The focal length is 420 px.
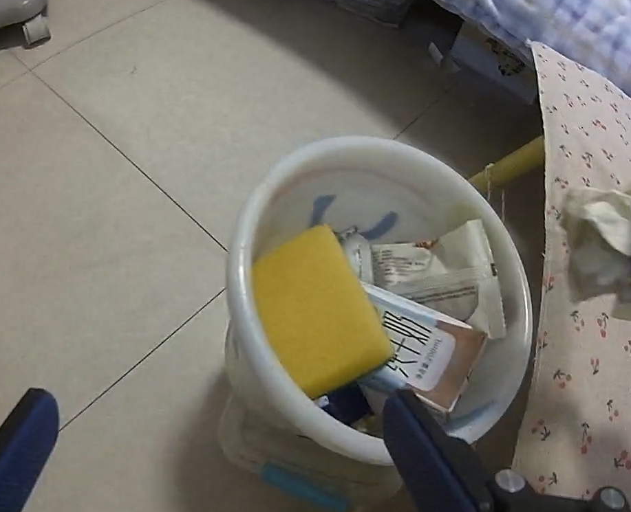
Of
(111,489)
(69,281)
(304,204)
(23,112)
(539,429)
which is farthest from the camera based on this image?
(23,112)

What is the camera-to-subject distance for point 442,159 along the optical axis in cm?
71.6

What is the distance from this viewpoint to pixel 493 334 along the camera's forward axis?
0.806ft

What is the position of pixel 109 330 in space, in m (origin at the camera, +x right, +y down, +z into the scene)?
(-0.243, 0.089, 0.456)

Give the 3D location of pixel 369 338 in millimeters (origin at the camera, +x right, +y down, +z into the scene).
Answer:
(28, 41, 210)

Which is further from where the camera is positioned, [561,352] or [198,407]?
[198,407]

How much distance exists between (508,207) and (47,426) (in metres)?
0.766

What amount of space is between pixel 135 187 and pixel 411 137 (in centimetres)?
46.8

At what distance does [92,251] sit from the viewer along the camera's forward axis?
1.619 ft

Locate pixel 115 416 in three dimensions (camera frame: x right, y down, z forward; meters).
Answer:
(-0.221, 0.183, 0.415)

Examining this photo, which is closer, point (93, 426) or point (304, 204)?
point (304, 204)

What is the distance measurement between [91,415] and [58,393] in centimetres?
4.9

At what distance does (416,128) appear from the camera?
73.5 cm

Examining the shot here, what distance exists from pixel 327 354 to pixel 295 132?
0.516 m

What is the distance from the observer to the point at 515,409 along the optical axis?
0.544m

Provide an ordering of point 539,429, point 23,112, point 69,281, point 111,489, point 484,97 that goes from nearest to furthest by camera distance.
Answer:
point 539,429 → point 111,489 → point 69,281 → point 23,112 → point 484,97

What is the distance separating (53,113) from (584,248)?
2.412 ft

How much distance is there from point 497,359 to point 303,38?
2.470 ft

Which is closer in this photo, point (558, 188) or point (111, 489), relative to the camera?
point (558, 188)

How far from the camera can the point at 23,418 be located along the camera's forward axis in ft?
0.243

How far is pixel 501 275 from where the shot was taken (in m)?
0.258

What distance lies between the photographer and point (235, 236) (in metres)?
0.199

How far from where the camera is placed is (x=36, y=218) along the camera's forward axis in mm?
493
